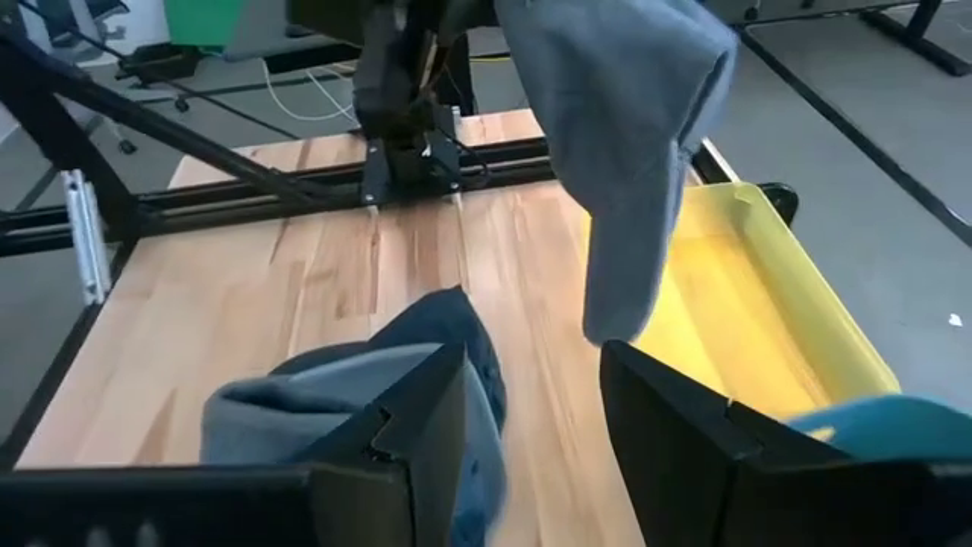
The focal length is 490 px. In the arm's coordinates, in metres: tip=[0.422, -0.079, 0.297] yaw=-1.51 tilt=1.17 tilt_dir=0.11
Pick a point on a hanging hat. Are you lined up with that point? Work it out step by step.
Hanging hat: at (631, 137)
Spot straight below the gripper: below the image
Gap right in the image ≈ 0.043 m
Gap up in the image ≈ 0.117 m
Image right, in the arm's axes = (cos(yaw), sin(yaw)) = (cos(-1.51), sin(-1.51)) = (0.061, -0.998)
Image up, in the arm's axes = (-sin(yaw), cos(yaw)) = (0.998, 0.061)
Move = gap right × image right + gap up × image up = 0.043 × (0.061, -0.998) + 0.117 × (0.998, 0.061) = (0.119, -0.036) m
Goal = tip + move = (0.422, -0.079) + (0.119, -0.036) = (0.541, -0.115) m
Distance to move = √(0.119² + (-0.036)²) = 0.124 m
Lined up (within 0.02 m)? 0.124 ≥ 0.02, so no
